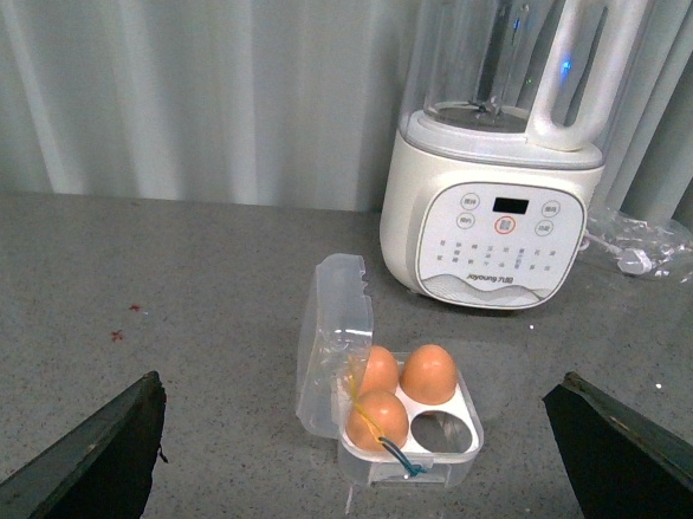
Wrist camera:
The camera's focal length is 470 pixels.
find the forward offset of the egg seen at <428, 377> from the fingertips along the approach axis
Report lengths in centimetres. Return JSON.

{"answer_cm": 18.8}

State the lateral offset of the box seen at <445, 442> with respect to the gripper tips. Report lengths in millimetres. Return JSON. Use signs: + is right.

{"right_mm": 82}

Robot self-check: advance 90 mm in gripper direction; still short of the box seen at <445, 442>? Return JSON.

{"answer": true}

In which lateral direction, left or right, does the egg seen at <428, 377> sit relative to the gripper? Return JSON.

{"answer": "right"}

